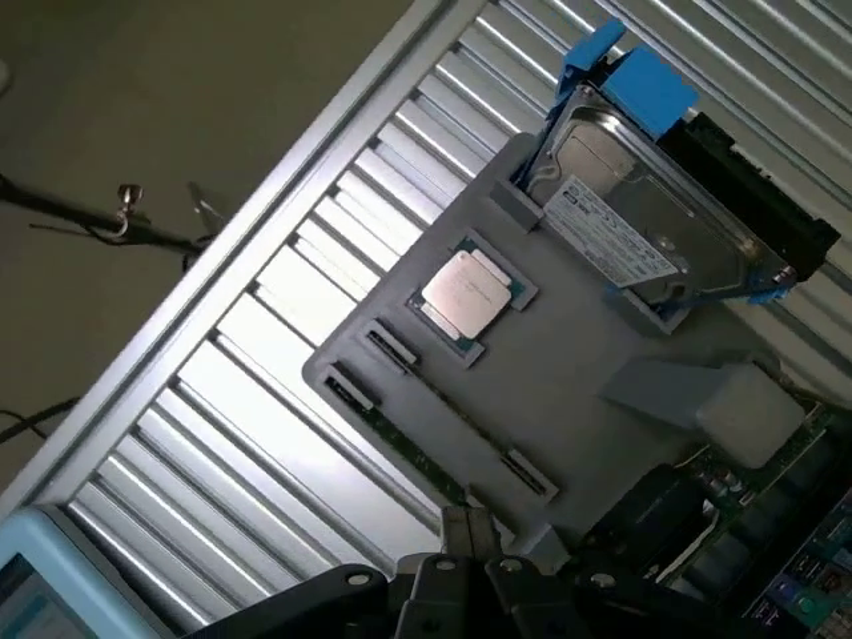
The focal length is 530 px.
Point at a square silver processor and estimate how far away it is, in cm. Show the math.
Location: (469, 293)
Endpoints: (439, 270), (493, 319)
Size in the image = sqrt((493 - 439)^2 + (319 - 270)^2) = 73 px
Real size ≈ 4.3 cm
Distance from the camera = focal length * real size / size in the image = 530 * 4.3 / 73 = 31.2 cm
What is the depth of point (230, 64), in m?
1.21
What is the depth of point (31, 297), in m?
1.23
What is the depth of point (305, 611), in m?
0.09
